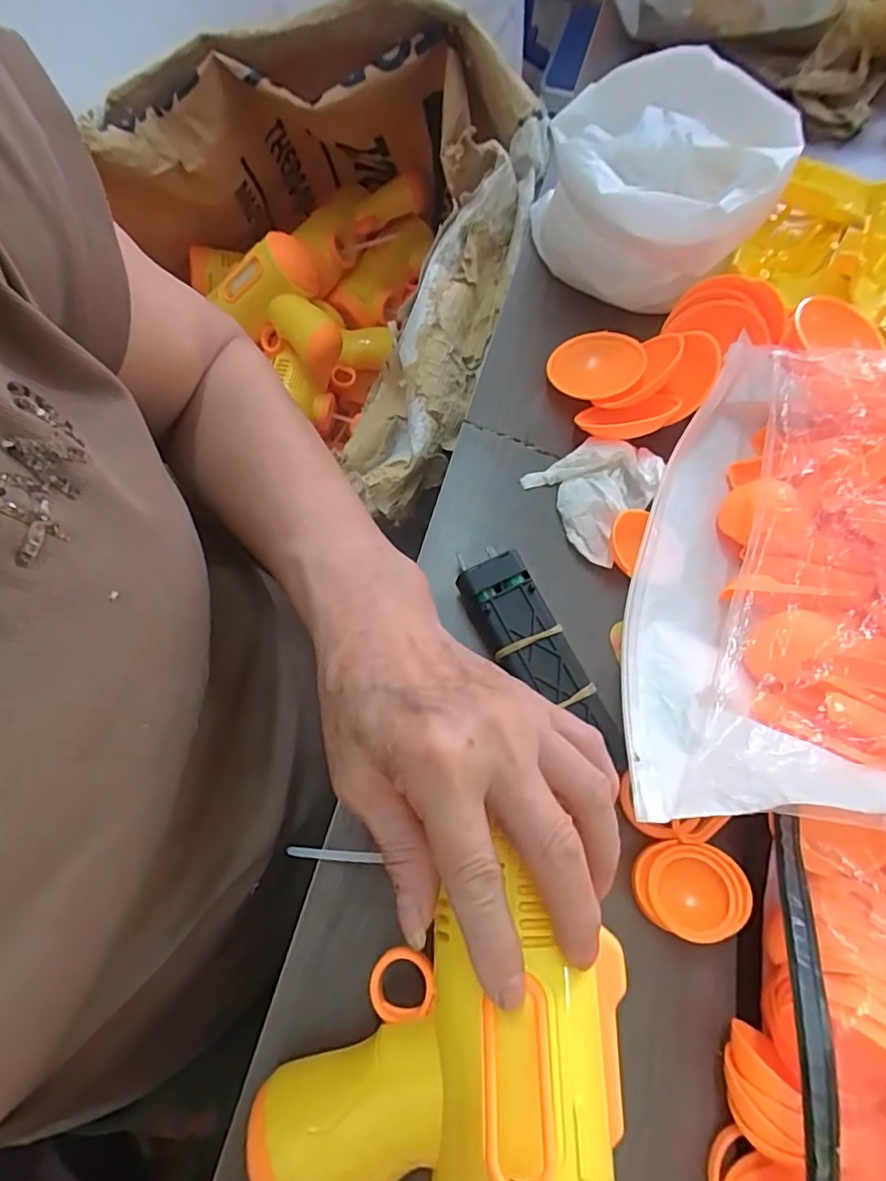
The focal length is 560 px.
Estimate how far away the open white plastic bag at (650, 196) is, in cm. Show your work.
Endpoints: (752, 77), (554, 276)
Actual span ≈ 16.1 cm
Span in pixels = √((752 - 554)² + (276 - 77)²) = 281 px
Distance from the camera = focal length × actual span / span in pixels = 560 × 16.1 / 281 = 32.1 cm
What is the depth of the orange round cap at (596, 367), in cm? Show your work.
Endpoints: (545, 367), (645, 367)
Actual span ≈ 5.9 cm
Span in pixels = 645 - 545 = 100 px
Distance from the camera = focal length × actual span / span in pixels = 560 × 5.9 / 100 = 33.0 cm
